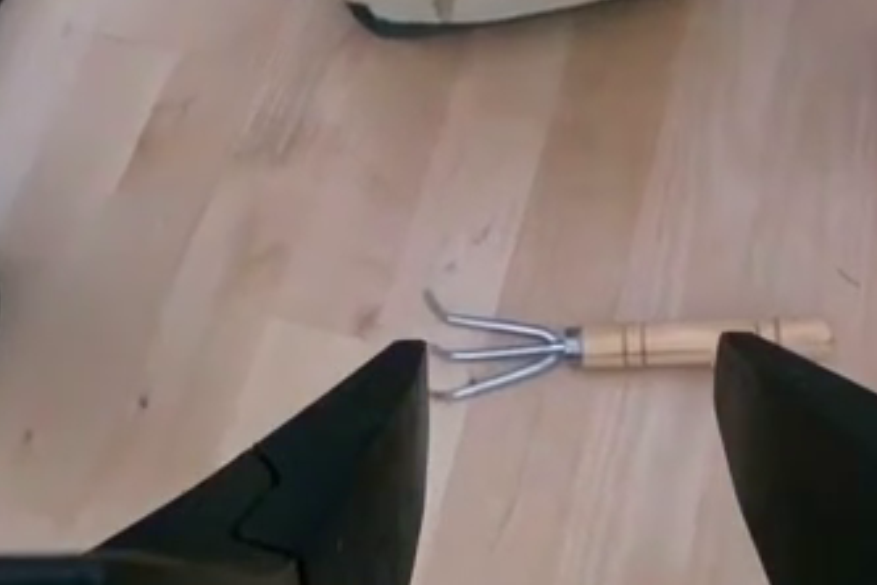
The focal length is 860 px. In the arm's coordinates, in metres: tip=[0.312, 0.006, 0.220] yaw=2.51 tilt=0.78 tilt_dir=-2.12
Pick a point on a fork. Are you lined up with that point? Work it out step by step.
Fork: pixel (625, 346)
Where the gripper would land if lowered vertically: (565, 524)
Error right in the image ≈ 0.025 m
Error up in the image ≈ 0.064 m
Image right, in the arm's axes = (cos(yaw), sin(yaw)) = (cos(2.51), sin(2.51)) = (-0.807, 0.590)
Image up, in the arm's axes = (-sin(yaw), cos(yaw)) = (-0.590, -0.807)
Move = error right * image right + error up * image up = 0.025 * (-0.807, 0.590) + 0.064 * (-0.590, -0.807) = (-0.058, -0.037) m
Goal = tip + move = (0.312, 0.006) + (-0.058, -0.037) = (0.254, -0.031) m
Distance to move = sqrt((-0.058)^2 + (-0.037)^2) = 0.069 m
Lined up (within 0.02 m)? 0.069 >= 0.02, so no
